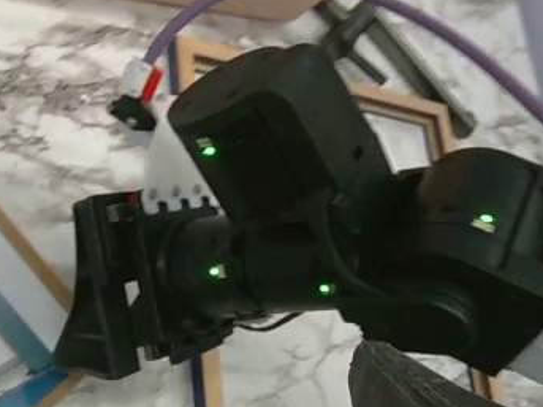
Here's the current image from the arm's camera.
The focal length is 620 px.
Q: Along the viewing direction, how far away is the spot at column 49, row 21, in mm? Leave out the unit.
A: 496
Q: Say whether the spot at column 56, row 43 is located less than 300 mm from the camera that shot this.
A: No.
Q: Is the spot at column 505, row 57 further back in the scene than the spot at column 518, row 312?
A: Yes.
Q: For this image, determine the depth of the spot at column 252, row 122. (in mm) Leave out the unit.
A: 247
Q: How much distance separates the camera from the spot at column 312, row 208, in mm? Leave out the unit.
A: 258
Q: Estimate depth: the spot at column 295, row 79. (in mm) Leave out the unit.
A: 242
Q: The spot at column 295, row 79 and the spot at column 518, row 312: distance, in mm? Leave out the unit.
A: 118
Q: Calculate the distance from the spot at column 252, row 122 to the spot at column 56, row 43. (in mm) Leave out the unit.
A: 310
